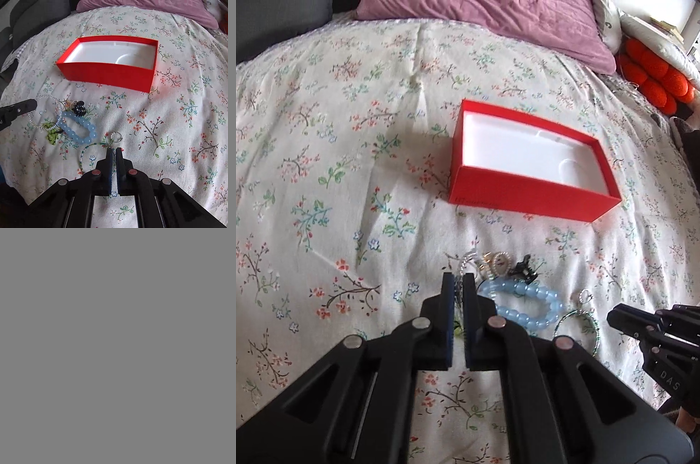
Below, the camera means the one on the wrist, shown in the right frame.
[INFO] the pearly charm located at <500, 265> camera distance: 8 in
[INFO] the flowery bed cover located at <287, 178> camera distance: 7 in
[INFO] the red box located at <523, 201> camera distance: 8 in
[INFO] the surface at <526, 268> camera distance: 7 in
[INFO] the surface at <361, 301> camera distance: 6 in
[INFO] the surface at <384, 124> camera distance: 9 in
